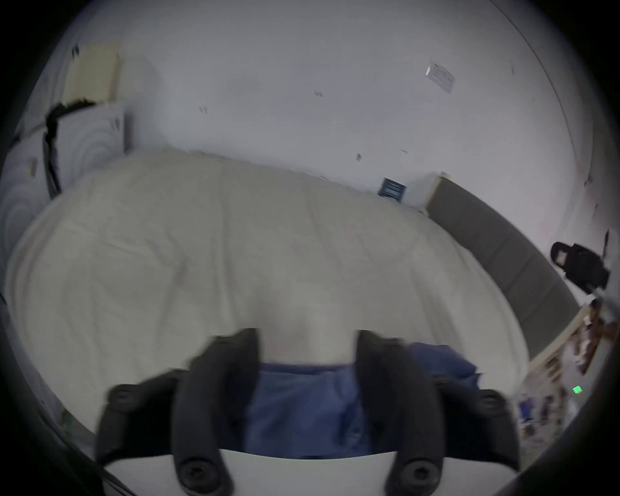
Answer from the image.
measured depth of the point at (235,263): 13.2 inches
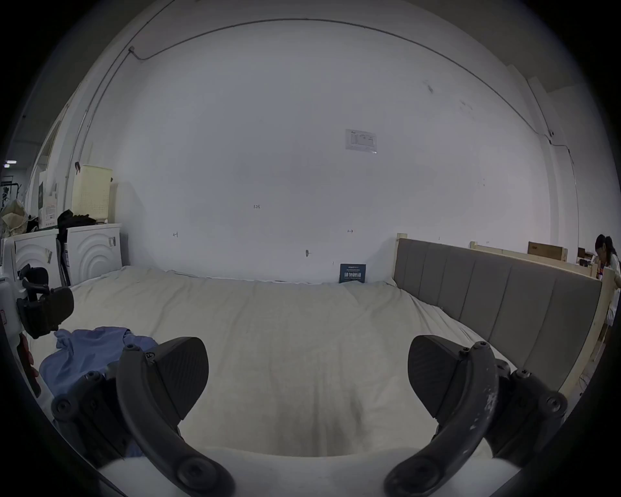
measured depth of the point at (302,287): 40.1 inches
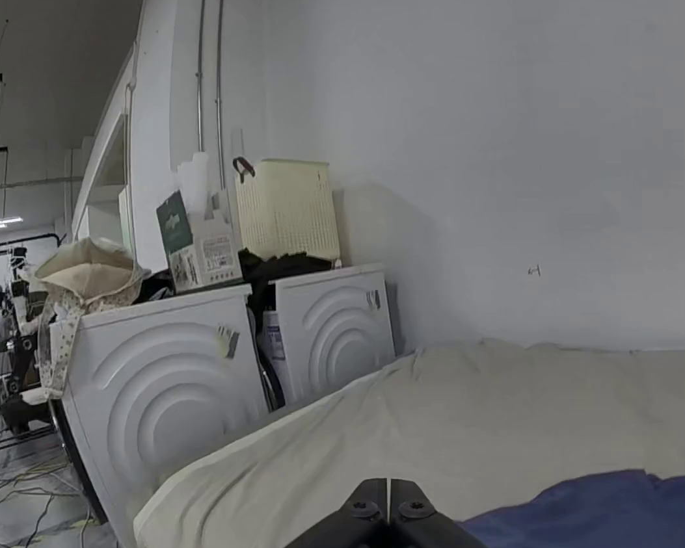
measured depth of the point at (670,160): 32.0 inches
